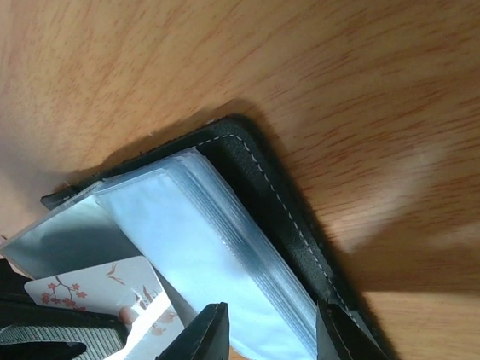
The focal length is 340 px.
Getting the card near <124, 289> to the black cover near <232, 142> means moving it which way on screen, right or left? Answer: right
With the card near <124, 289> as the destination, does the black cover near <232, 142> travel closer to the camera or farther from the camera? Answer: farther
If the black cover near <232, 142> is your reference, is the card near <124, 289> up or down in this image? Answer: down
